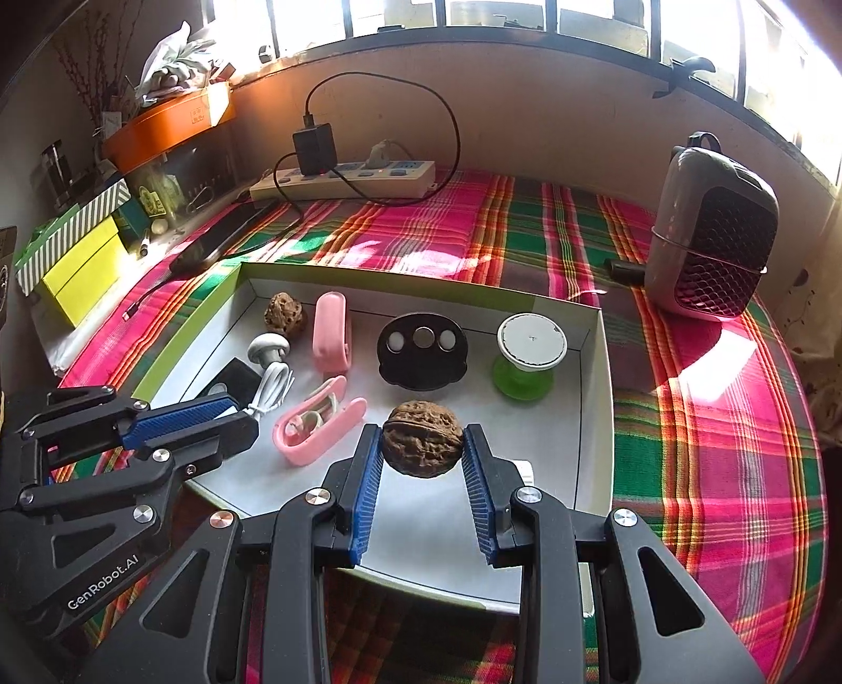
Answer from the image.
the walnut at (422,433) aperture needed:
3 cm.
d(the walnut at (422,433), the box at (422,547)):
6 cm.
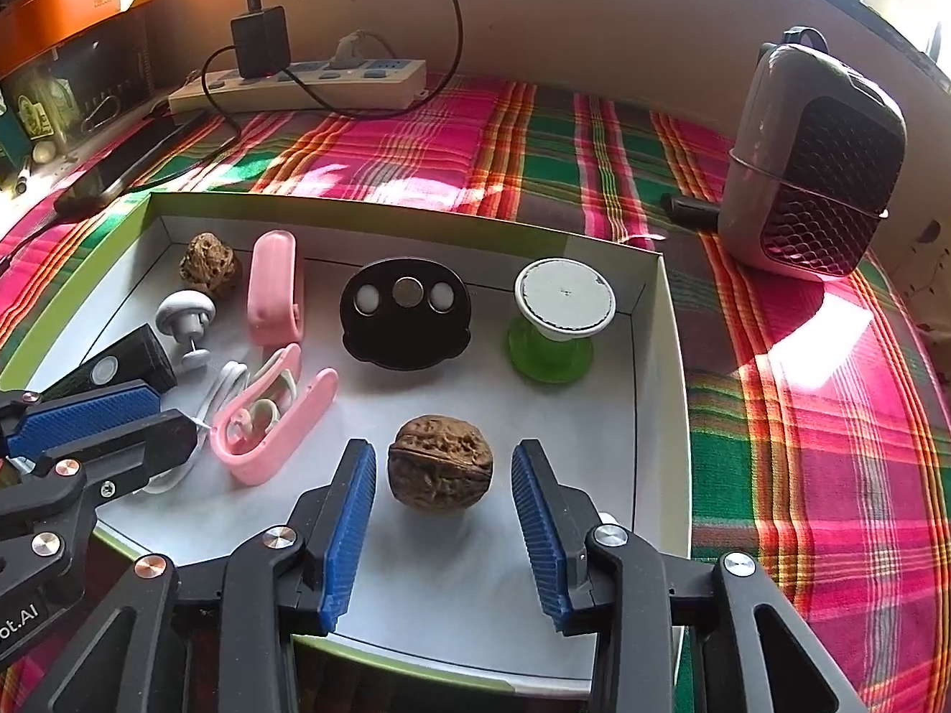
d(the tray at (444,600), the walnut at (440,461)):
4 cm.
